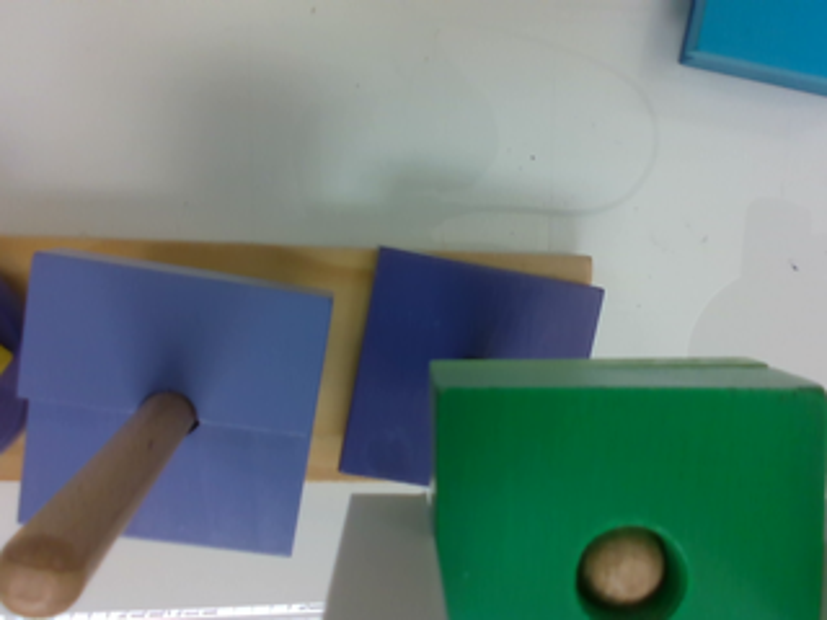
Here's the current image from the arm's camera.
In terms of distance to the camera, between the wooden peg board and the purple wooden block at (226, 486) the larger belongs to the wooden peg board.
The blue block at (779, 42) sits 281 millimetres from the camera.
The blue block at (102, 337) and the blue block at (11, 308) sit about 73 millimetres from each other.
